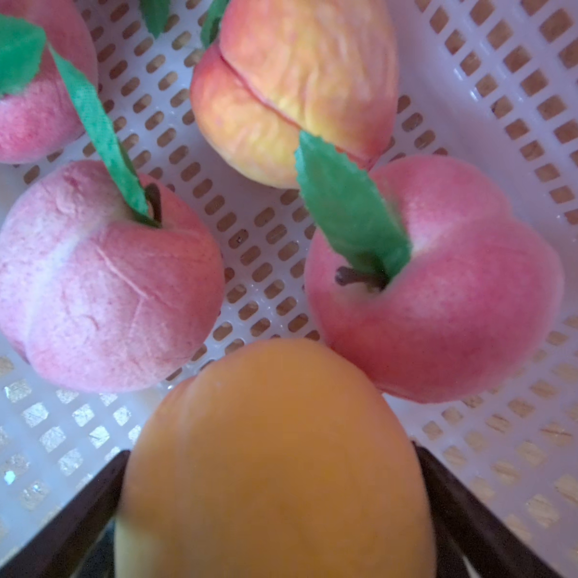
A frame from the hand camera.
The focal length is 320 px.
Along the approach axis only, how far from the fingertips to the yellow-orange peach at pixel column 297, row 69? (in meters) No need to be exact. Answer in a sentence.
The yellow-orange peach at pixel column 297, row 69 lies ahead of the gripper tips, along the gripper axis, by 0.04 m.
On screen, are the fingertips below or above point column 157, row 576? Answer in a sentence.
In the shot, the fingertips are above point column 157, row 576.
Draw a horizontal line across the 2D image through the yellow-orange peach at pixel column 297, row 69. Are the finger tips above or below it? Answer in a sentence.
In the 2D image, the finger tips are below the yellow-orange peach at pixel column 297, row 69.
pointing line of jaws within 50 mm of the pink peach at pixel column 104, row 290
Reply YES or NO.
NO.
